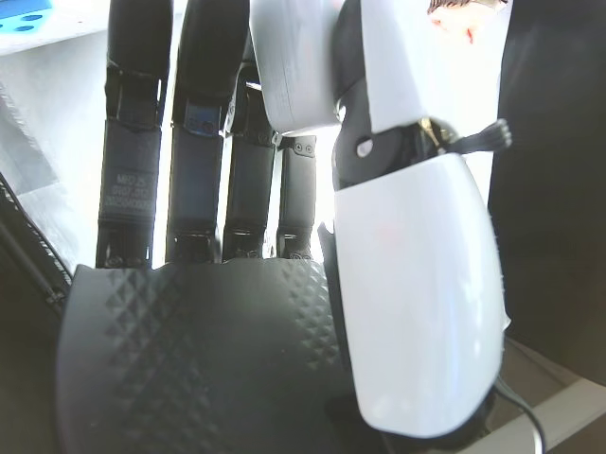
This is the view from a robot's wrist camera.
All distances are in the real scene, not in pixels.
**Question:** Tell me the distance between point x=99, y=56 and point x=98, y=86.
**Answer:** ~3.0 cm

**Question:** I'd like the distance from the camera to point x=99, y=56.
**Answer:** ~32.4 cm

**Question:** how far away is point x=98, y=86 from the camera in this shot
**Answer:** ~33.6 cm

